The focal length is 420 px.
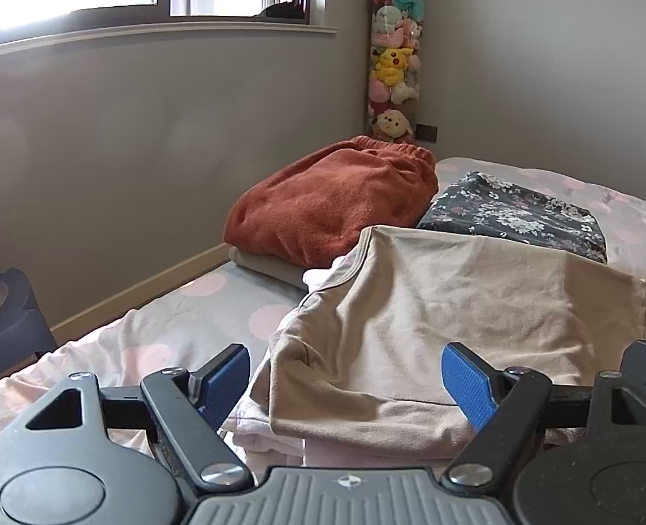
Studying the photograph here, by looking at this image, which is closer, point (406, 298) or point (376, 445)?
point (376, 445)

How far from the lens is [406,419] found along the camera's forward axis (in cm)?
23.1

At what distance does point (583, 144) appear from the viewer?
5.286 feet

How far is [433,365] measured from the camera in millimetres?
275

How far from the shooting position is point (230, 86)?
1432 millimetres

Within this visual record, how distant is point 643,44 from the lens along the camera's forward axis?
4.114ft

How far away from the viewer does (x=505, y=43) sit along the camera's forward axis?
1.659 metres

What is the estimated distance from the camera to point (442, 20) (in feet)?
5.883

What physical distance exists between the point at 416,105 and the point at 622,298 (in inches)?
76.32

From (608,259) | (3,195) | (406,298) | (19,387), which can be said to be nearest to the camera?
(406,298)

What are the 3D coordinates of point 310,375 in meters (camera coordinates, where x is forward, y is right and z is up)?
(0.259, -0.008, -0.071)

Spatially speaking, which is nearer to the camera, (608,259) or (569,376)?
(569,376)

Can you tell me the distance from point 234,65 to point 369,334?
139.6cm

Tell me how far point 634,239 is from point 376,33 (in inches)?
62.68

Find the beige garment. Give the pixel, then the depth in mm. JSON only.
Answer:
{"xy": [459, 320], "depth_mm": 310}

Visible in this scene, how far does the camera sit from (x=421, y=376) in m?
0.268

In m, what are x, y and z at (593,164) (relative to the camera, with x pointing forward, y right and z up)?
(1.611, 1.240, 0.448)

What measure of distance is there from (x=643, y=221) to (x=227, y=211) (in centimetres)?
143.3
